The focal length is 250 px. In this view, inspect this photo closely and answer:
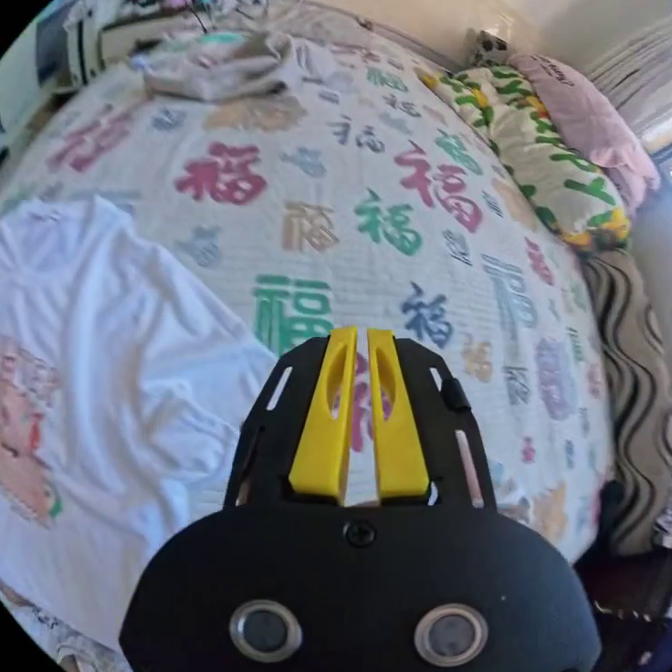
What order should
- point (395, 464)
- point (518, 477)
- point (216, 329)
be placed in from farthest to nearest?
1. point (518, 477)
2. point (216, 329)
3. point (395, 464)

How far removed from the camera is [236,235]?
0.317 metres

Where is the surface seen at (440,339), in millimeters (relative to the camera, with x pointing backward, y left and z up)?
(-368, -158, -5)

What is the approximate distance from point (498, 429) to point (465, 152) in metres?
0.759

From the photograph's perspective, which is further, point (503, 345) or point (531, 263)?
point (531, 263)

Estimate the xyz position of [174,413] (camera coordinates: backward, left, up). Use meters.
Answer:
(-0.245, 0.177, -0.083)

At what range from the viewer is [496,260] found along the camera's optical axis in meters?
0.474

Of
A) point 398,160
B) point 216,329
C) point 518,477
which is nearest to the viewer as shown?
point 216,329

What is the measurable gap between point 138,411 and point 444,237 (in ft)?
1.743

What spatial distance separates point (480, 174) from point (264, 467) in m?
0.842

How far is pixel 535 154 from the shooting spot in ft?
1.971

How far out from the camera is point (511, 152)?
0.662m

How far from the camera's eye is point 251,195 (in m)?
0.338

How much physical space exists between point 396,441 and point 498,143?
1.157 metres

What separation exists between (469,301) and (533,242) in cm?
44.3

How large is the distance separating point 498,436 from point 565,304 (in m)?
0.522

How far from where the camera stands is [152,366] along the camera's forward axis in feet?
0.812

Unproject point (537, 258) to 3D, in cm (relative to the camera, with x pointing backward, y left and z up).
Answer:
(-55.8, -56.0, 21.9)

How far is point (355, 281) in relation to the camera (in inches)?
13.59

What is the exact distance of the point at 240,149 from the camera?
1.166 ft

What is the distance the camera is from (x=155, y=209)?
0.960 ft

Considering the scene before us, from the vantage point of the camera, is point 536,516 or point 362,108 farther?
point 362,108

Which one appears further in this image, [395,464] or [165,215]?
[165,215]
